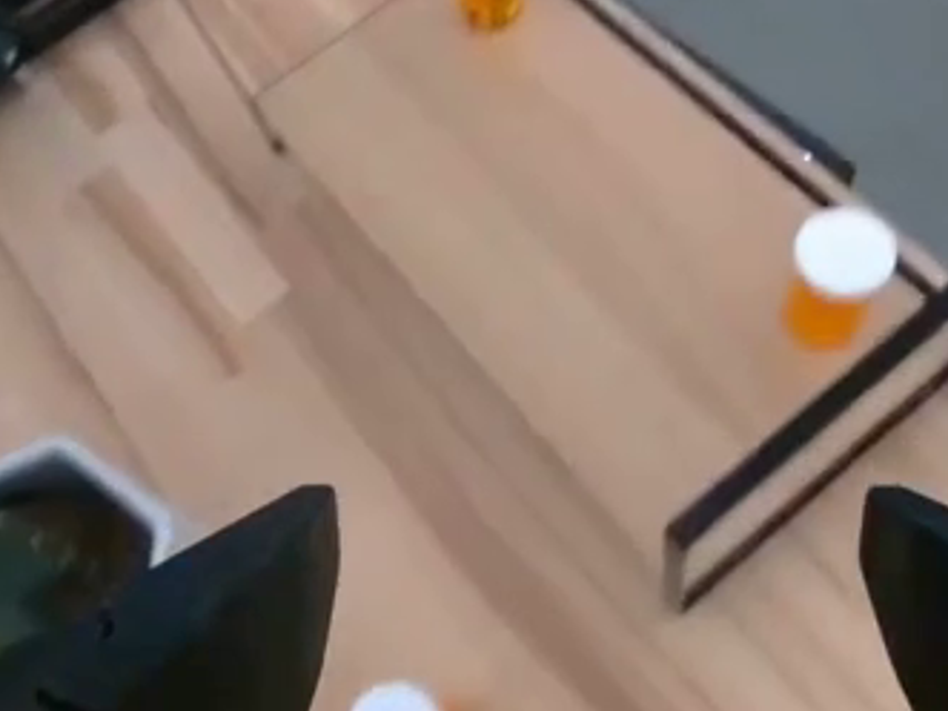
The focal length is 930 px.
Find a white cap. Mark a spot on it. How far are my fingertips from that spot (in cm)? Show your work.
Where the fingertips would meet: pixel (609, 520), depth ~ 10.9 cm
White cap: pixel (846, 250), depth ~ 42.0 cm
Ahead = object depth - fingertip depth = 42.0 - 10.9 = 31.1 cm
Right of the fingertips ~ 13.7 cm
Down from the fingertips ~ -6.9 cm
Distance = sqrt(ahead**2 + right**2 + down**2) = sqrt(31.1**2 + 13.7**2 + (-6.9)**2) = 34.7 cm
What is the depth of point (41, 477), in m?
0.41
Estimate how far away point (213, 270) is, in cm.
60.1
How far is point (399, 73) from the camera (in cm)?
58.2
